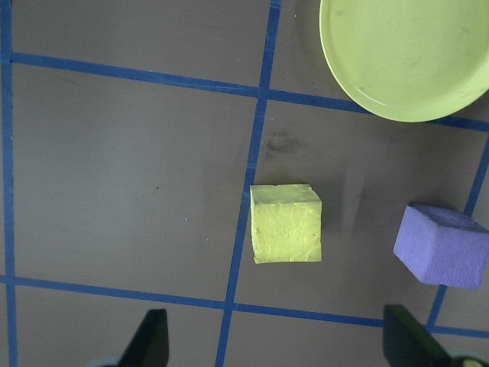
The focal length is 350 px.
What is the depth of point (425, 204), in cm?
37.9
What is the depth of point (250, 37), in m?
0.33
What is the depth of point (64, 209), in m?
0.37
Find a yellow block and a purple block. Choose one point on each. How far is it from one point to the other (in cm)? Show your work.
Yellow block: pixel (284, 223), depth ~ 31.7 cm
Purple block: pixel (448, 245), depth ~ 31.9 cm
Difference across the image ~ 15.0 cm
Depth difference = 31.9 - 31.7 = 0.2 cm
Distance = sqrt(difference across the image**2 + depth difference**2) = sqrt(15.0**2 + 0.2**2) = 15.0 cm
